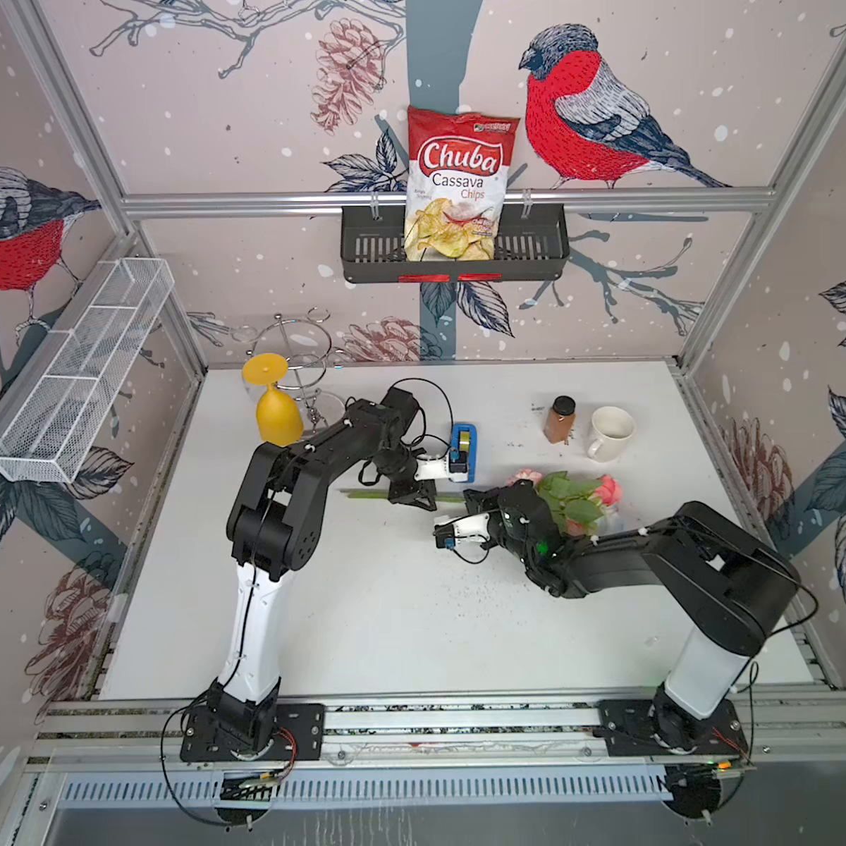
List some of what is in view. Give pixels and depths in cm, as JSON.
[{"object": "Chuba cassava chips bag", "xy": [456, 164], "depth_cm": 84.4}, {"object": "white wire mesh shelf", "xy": [48, 433], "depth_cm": 71.7}]
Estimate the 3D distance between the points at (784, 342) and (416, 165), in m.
0.735
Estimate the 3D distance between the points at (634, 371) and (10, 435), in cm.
119.5
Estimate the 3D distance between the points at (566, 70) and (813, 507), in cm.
83.8
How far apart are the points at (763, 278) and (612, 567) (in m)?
0.761
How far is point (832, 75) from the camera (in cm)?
79.6
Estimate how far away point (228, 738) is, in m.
0.686
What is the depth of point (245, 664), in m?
0.623
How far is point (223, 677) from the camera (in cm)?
63.9
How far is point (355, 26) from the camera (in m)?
0.775
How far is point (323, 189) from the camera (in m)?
0.964
